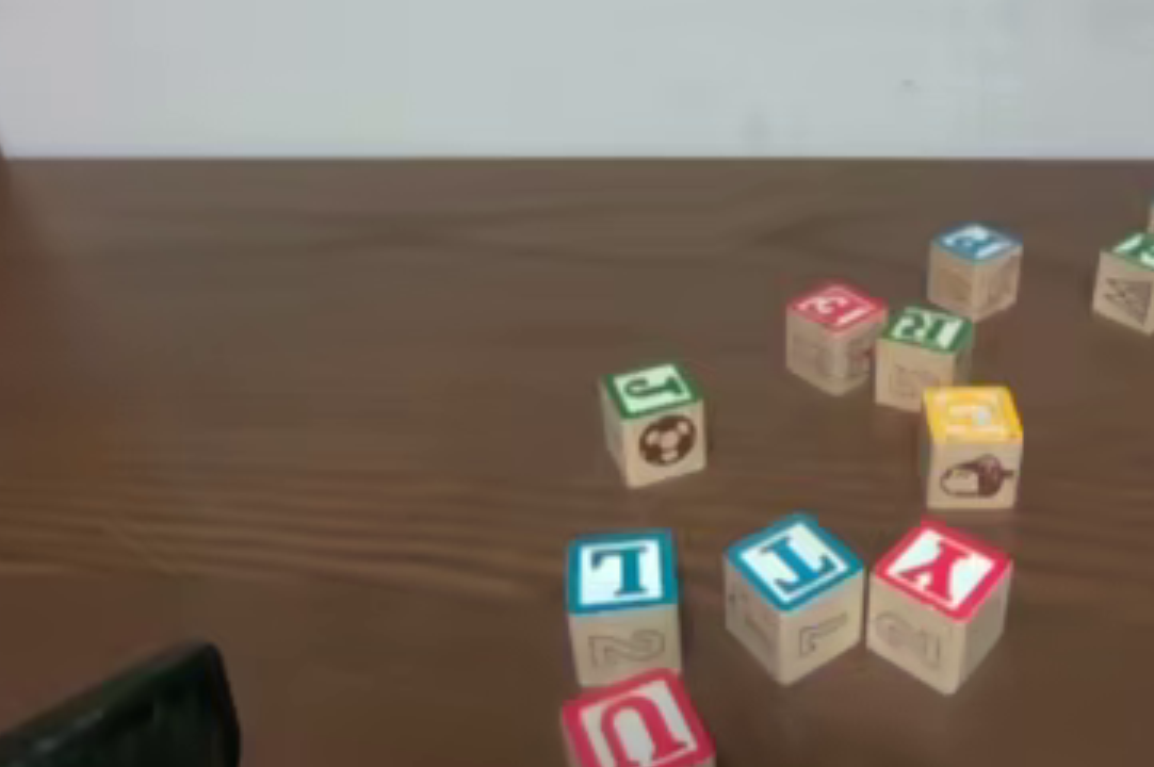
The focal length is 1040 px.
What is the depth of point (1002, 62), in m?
0.581
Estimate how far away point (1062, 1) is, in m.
0.560
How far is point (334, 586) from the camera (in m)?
0.334
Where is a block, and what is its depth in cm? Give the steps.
Pixel: (791, 564)
Endpoints: (729, 632), (857, 559)
Size in the image = sqrt((857 - 729)^2 + (632 - 559)^2) = 147 px
Physical size ≈ 4.4 cm
Distance from the camera = focal length * physical size / size in the image = 1040 * 4.4 / 147 = 31.1 cm
